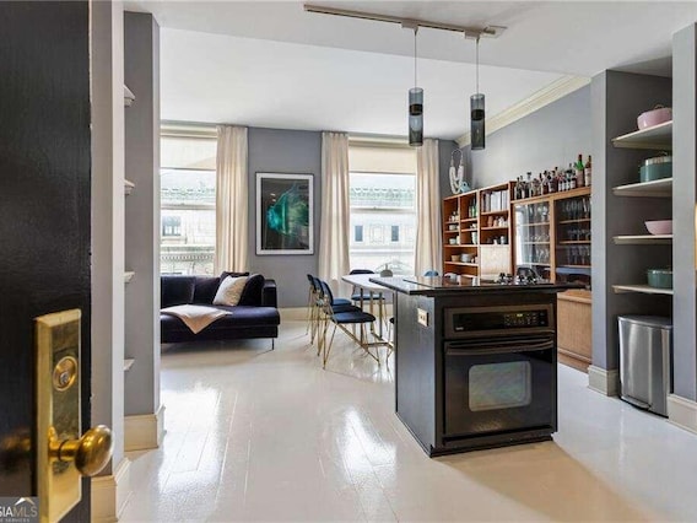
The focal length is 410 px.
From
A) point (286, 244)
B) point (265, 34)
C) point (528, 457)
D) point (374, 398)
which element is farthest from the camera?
point (286, 244)

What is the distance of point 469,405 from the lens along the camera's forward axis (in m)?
2.26

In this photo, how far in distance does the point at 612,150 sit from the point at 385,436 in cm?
278

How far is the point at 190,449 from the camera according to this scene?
7.81 feet

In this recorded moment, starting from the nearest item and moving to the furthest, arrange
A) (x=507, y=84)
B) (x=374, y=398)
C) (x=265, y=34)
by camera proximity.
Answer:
(x=265, y=34)
(x=374, y=398)
(x=507, y=84)

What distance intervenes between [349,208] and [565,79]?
11.1 feet

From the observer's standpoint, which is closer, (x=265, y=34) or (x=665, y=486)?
(x=665, y=486)

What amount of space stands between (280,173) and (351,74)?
96.1 inches

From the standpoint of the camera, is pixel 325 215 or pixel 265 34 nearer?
pixel 265 34

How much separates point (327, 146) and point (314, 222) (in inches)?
47.3

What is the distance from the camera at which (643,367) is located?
294 centimetres

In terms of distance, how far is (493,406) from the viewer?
7.59 feet

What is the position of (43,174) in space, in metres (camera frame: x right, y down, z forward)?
(-0.35, -0.10, 0.47)

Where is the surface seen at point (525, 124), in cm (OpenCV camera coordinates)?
(221, -171, 513)

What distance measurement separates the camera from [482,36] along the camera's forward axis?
270 centimetres

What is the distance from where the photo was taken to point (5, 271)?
42cm

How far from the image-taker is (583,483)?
2.01 metres

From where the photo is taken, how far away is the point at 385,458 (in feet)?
7.42

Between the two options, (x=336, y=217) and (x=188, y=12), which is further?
(x=336, y=217)

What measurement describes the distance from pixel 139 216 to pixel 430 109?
4225 millimetres

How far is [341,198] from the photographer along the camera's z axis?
6.53 meters

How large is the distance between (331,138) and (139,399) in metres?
5.00

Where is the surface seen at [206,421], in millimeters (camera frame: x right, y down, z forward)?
(-947, 1069, 2774)
